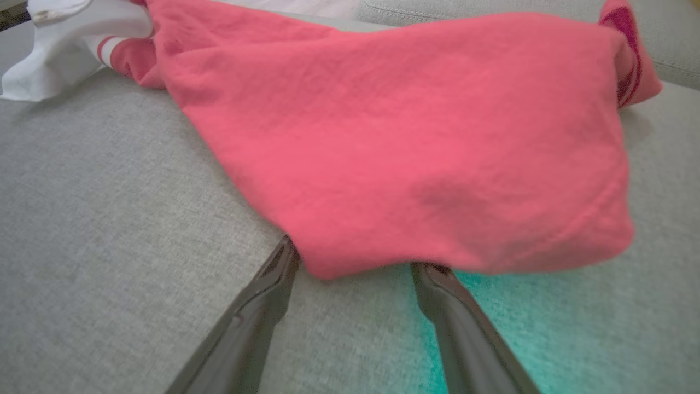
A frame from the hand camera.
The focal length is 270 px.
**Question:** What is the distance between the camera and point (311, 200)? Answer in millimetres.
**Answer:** about 98 millimetres

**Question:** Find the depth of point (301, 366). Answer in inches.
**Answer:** about 3.4 inches

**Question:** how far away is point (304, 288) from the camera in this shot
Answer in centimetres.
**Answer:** about 9.8 centimetres

